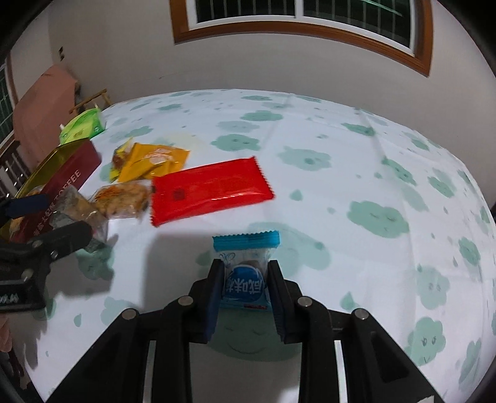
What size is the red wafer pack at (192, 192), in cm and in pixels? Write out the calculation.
Real span ≈ 10.7 cm
Endpoints: (151, 202), (263, 176)
Span in pixels = √((263 − 151)² + (202 − 176)²) = 115 px
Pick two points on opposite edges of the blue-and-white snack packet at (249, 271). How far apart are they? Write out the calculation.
Real span ≈ 4.6 cm
Endpoints: (245, 233), (253, 308)
Span in pixels = √((253 − 245)² + (308 − 233)²) = 75 px
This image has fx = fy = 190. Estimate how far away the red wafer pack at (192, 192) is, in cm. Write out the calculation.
Distance = focal length × real span ÷ span in pixels = 190 × 10.7 ÷ 115 = 17.7 cm
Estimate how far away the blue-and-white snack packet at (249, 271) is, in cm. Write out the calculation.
Distance = focal length × real span ÷ span in pixels = 190 × 4.6 ÷ 75 = 11.7 cm
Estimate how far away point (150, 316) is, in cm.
6.9
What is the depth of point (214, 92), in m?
0.42
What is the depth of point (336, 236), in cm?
14.5
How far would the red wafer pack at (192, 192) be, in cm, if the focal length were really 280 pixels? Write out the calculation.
Distance = focal length × real span ÷ span in pixels = 280 × 10.7 ÷ 115 = 26.1 cm
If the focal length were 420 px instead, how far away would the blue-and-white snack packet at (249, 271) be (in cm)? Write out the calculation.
Distance = focal length × real span ÷ span in pixels = 420 × 4.6 ÷ 75 = 25.8 cm
